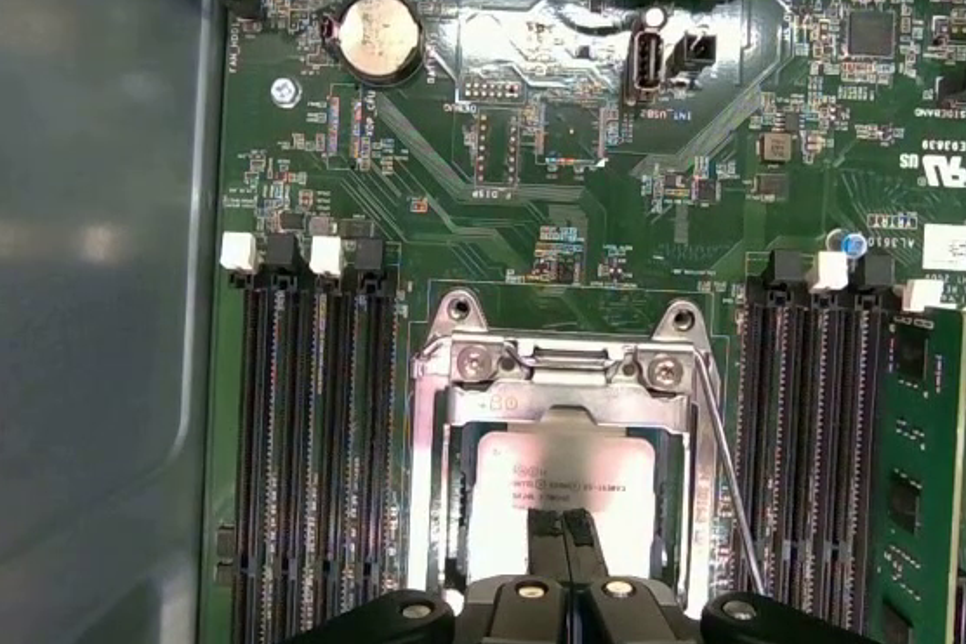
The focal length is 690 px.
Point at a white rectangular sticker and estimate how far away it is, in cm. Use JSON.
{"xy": [947, 242], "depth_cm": 17.1}
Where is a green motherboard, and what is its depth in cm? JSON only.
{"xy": [619, 127], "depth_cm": 17.2}
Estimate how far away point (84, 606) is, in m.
0.133
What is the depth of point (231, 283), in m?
0.161
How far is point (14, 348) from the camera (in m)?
0.110
